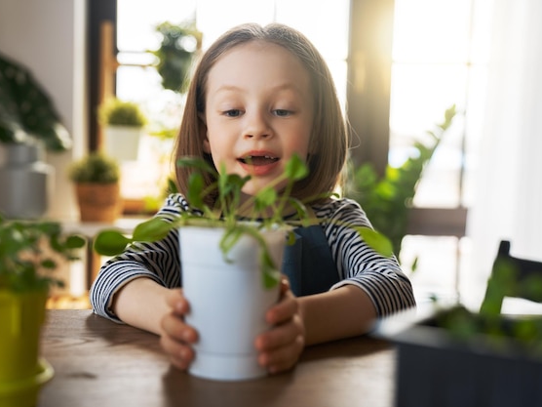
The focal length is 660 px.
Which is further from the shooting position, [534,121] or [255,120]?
[534,121]

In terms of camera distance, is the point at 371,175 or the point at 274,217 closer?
the point at 274,217

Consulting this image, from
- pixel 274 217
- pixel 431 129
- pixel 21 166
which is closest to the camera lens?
pixel 274 217

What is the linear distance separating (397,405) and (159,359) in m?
0.31

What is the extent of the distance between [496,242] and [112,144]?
168 cm

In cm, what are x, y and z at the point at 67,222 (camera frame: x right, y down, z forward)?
(-83, 8, 267)

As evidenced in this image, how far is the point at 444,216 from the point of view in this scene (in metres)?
3.15

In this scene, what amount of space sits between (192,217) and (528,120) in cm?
248

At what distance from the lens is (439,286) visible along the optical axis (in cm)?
322

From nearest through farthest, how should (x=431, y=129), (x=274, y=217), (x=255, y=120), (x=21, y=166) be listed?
1. (x=274, y=217)
2. (x=255, y=120)
3. (x=21, y=166)
4. (x=431, y=129)

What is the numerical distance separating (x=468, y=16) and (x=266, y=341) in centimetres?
283

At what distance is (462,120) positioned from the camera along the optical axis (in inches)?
123

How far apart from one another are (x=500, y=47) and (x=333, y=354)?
2397mm

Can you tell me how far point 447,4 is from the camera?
3.09m

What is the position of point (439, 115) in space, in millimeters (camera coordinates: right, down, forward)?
(793, -414, 3112)

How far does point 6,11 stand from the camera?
271 centimetres

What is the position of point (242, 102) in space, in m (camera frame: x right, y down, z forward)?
(-0.05, -0.17, 1.10)

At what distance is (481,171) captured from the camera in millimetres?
2870

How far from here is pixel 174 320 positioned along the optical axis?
633 mm

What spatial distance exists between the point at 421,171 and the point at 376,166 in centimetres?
32

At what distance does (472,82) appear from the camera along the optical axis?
3.06 metres

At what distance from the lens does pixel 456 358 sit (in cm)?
44

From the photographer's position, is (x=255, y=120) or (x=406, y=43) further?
(x=406, y=43)
